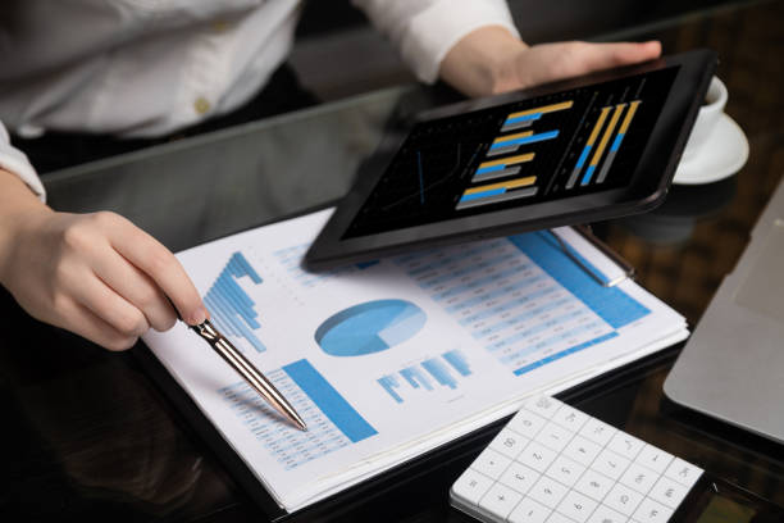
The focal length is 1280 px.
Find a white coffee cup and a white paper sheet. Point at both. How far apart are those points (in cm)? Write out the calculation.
White coffee cup: pixel (706, 118), depth: about 82.8 cm
White paper sheet: pixel (395, 345), depth: about 71.4 cm
Offset in the image plane: about 24.6 cm
Depth offset = 82.8 - 71.4 = 11.4 cm
Straight-line distance = sqrt(offset in the image plane^2 + depth offset^2) = sqrt(24.6^2 + 11.4^2) = 27.1 cm
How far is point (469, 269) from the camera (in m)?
0.771
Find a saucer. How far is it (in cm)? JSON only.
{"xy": [715, 155], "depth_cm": 86.5}
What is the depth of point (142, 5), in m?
0.892
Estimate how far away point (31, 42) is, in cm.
93.1
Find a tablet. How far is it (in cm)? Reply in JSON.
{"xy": [524, 162], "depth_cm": 76.3}
